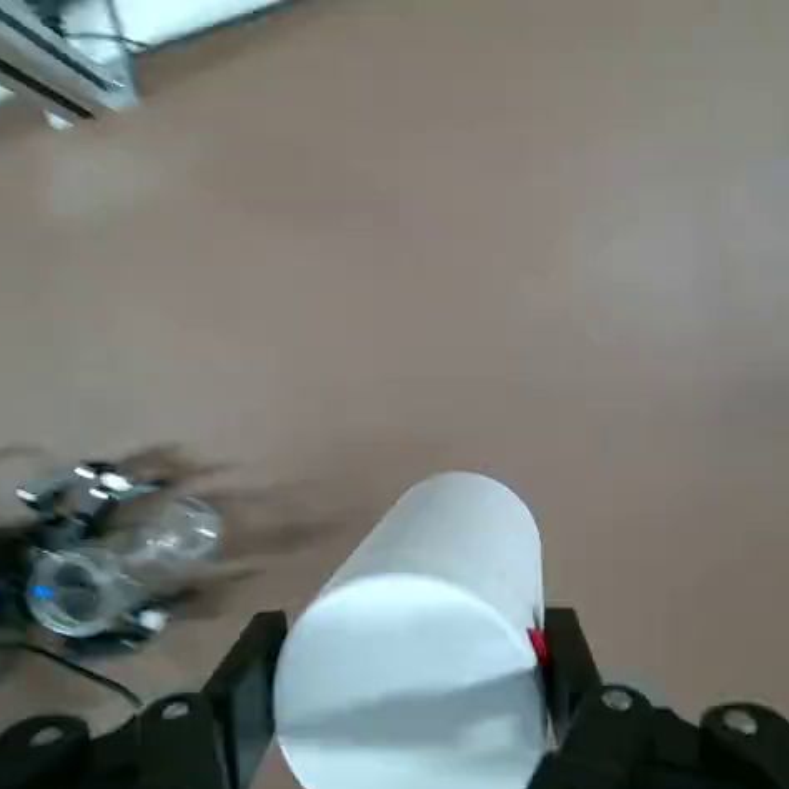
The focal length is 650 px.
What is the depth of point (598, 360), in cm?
51.4
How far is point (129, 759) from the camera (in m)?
0.094
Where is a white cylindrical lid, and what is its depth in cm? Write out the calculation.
Location: (410, 689)
Edge pixels: (288, 635), (526, 635)
Span in pixels = 526 - 288 = 238 px
Physical span ≈ 4.7 cm
Distance = focal length · physical span / span in pixels = 650 · 4.7 / 238 = 12.8 cm
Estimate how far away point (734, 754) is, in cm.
9.3
